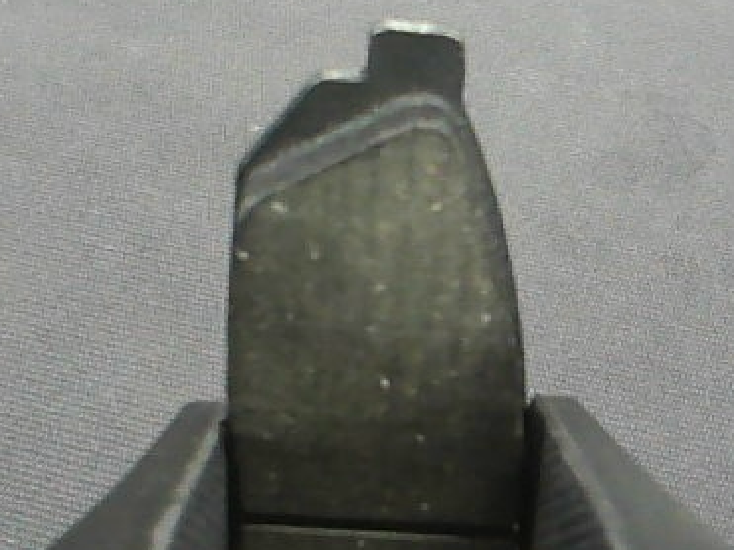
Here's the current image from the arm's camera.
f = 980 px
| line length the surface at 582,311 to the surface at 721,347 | 1.9 inches |
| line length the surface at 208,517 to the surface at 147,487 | 0.4 inches |
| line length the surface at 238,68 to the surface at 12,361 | 6.6 inches |
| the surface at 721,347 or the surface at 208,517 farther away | The surface at 721,347 |
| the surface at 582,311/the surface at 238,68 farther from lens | The surface at 238,68 |
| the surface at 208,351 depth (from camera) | 13.7 inches |
